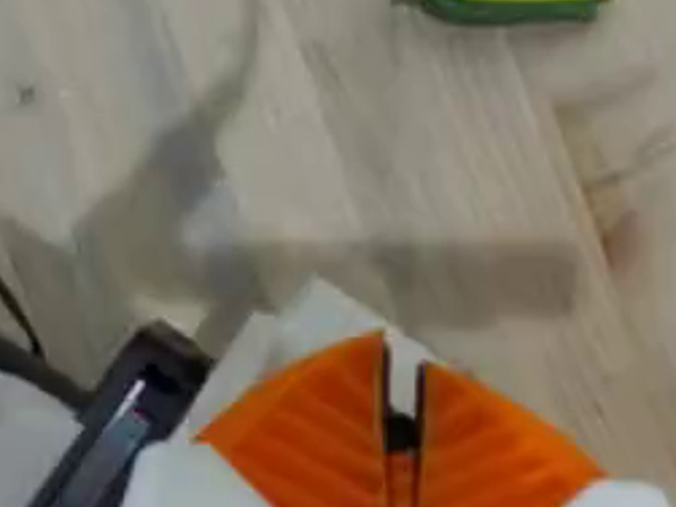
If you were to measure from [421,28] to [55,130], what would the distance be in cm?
15.4

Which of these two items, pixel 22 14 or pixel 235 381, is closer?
pixel 235 381

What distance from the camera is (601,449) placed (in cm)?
40.8

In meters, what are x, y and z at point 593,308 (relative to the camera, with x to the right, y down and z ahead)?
(0.107, 0.023, 0.409)

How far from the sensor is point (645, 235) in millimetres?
411

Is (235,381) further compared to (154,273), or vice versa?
(154,273)

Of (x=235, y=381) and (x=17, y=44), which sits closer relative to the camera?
(x=235, y=381)

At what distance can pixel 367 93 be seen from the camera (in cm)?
40.7

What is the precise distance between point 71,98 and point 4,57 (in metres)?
0.030

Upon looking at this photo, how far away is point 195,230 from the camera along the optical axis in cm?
40.4

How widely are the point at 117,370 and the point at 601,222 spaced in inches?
10.15

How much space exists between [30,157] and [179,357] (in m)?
0.217

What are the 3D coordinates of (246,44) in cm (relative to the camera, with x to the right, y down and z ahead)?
(-3.7, -8.4, 40.6)

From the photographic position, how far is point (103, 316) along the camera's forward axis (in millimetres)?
402

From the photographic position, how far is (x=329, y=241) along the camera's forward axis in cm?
40.5

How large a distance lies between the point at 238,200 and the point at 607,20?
170 mm

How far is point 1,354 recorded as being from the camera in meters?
0.229

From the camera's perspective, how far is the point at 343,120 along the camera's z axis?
0.406m

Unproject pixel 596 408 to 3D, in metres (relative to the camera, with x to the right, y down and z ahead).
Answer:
(0.109, 0.065, 0.408)

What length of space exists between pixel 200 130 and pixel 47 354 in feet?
0.359

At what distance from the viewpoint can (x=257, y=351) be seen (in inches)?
8.52
